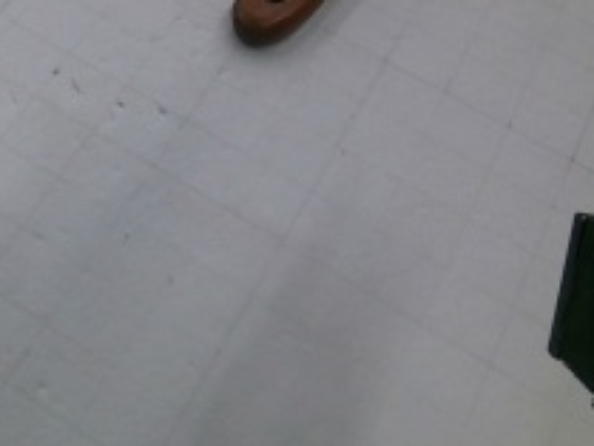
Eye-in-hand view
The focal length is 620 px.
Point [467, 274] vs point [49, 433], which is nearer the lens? Point [49, 433] is nearer.
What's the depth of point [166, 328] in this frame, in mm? Close to 180mm.
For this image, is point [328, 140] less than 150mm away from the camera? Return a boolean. false
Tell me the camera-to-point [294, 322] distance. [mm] About 189mm from the camera.
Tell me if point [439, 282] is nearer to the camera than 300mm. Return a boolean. true
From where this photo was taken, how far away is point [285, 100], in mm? Roughly 214mm.
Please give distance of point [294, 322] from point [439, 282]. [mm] The distance is about 49mm.
